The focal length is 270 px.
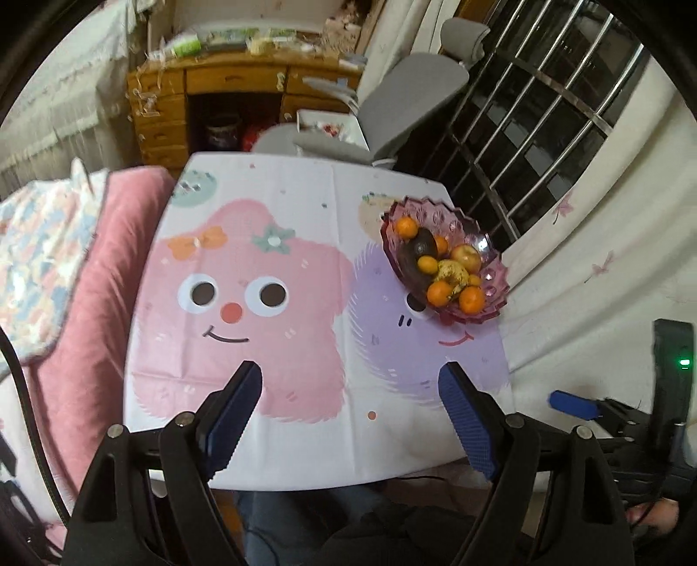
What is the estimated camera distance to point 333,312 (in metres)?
0.416

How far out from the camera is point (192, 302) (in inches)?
14.27

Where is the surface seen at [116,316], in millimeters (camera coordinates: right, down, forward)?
(-548, 50, 462)

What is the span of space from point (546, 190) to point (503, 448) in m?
0.673

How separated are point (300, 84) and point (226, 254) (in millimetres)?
1032

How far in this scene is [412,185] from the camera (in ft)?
2.080

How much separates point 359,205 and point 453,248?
214 mm

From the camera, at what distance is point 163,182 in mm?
636

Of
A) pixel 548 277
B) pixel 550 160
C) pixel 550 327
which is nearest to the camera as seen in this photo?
pixel 550 327

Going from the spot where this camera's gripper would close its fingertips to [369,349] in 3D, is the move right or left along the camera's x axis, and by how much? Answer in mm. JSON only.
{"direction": "right", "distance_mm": 34}

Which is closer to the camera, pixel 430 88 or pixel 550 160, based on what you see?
pixel 550 160

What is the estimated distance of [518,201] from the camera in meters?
0.548

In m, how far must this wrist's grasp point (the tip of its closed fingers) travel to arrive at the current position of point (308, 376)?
0.251

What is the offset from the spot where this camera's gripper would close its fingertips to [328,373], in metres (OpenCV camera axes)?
(-0.026, 0.077, 0.241)

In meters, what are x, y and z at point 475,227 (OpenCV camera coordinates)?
(0.278, -0.148, 0.519)

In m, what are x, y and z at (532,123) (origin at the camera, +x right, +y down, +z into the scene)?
(0.484, -0.449, 0.466)

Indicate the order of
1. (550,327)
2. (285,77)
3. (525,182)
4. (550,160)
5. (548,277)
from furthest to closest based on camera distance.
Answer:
(285,77)
(525,182)
(550,160)
(548,277)
(550,327)

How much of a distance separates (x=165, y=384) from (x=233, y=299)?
16.7 cm

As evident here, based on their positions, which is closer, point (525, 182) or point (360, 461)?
point (360, 461)

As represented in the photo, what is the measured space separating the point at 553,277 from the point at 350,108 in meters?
1.153

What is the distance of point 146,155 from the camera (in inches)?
41.39

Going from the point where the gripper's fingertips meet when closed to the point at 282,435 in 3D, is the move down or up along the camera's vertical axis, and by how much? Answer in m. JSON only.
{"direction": "down", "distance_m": 0.152}

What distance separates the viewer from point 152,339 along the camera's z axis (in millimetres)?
318

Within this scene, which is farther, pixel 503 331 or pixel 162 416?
pixel 503 331

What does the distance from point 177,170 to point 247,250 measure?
1311mm

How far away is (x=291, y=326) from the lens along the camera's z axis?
0.389 metres

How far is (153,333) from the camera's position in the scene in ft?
1.058
